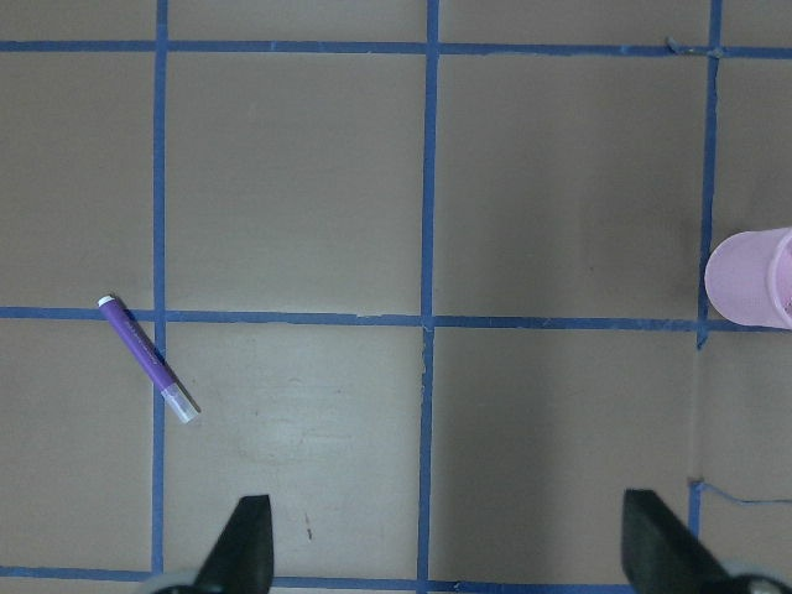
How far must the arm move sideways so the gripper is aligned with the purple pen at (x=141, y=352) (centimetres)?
Left: 24.6 centimeters
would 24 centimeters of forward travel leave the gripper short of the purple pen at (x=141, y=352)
Yes
